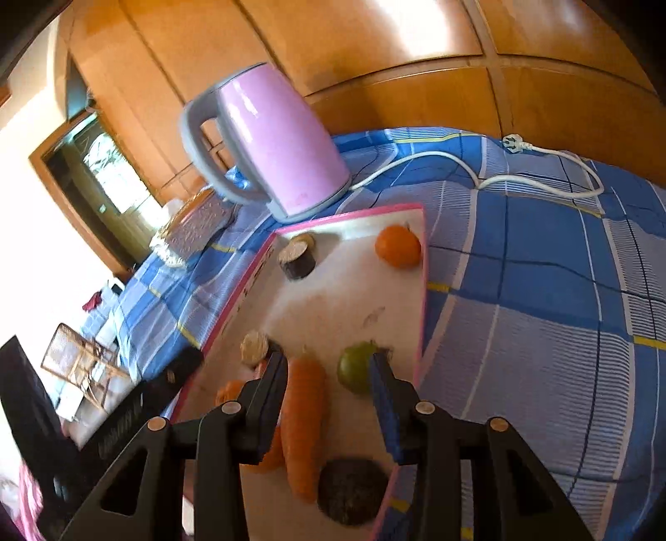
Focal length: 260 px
Of the blue checked cloth at column 541, row 291 and the pink kettle at column 279, row 142, which one is farther from the camera? Tell me briefly.
Answer:
Looks like the pink kettle.
the dark cylinder at column 298, row 260 further than 4.2 inches from cam
Write 1 for yes and 0 for no.
Answer:
1
At what distance from the camera does the green fruit at column 354, row 373 appear? Measure in inches. Tell me briefly.
Answer:
The green fruit at column 354, row 373 sits about 6 inches away.
Compared to point column 473, row 400, how much farther from the lens is point column 518, row 163? Measure in inches. Tell me briefly.
Answer:
Something like 5 inches.
